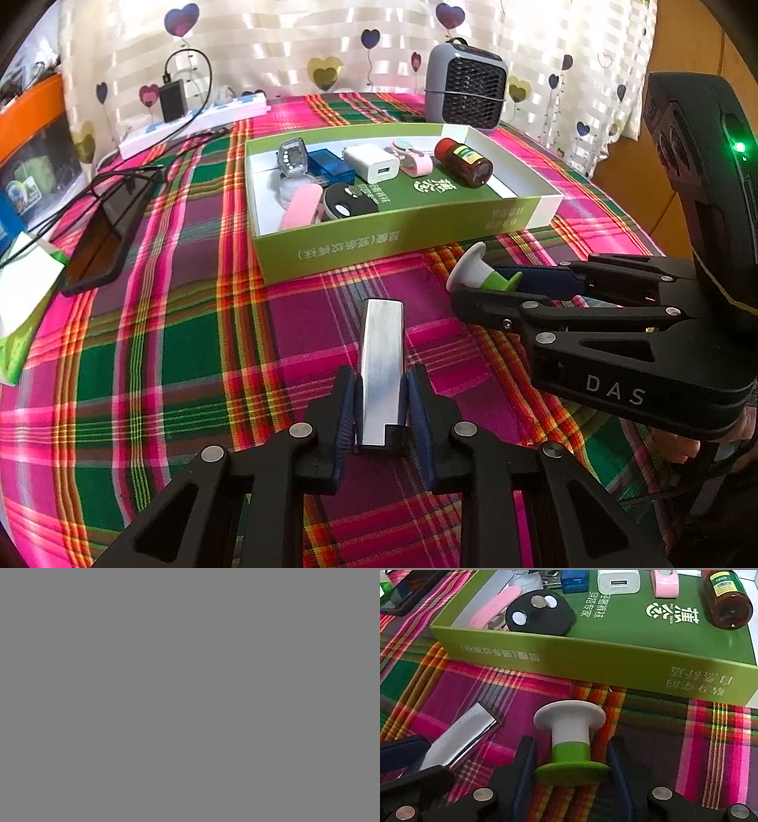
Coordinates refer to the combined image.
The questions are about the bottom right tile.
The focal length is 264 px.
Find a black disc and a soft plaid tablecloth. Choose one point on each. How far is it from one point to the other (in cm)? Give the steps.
Black disc: at (539, 613), depth ≈ 17.0 cm
Soft plaid tablecloth: at (742, 775), depth ≈ 10.5 cm
Difference in the image plane ≈ 14.1 cm
Depth difference = 17.0 − 10.5 = 6.5 cm
Total distance = √(difference in the image plane² + depth difference²) = √(14.1² + 6.5²) = 15.5 cm
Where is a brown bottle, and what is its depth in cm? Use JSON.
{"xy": [727, 597], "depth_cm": 14.0}
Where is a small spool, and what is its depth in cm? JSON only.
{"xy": [570, 737], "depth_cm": 11.2}
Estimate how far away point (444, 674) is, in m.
0.178
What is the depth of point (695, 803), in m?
0.103
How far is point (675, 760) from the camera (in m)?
0.118
